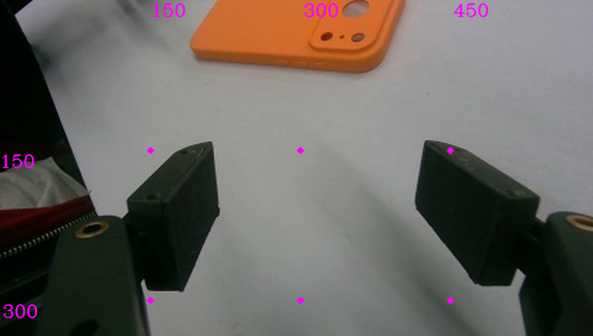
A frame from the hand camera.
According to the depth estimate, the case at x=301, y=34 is 19.8 centimeters from the camera.
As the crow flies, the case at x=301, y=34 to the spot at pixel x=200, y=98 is 8.4 centimeters.
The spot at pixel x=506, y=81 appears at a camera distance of 15.0 centimeters.
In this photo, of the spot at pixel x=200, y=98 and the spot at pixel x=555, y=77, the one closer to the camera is the spot at pixel x=555, y=77.
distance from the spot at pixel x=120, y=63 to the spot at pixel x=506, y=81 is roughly 30.4 centimeters
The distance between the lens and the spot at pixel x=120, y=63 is 28.2 centimeters.
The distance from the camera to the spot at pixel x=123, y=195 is 19.9 centimeters.
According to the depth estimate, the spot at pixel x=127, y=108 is 24.4 centimeters from the camera.
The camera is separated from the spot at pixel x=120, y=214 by 19.1 centimeters.
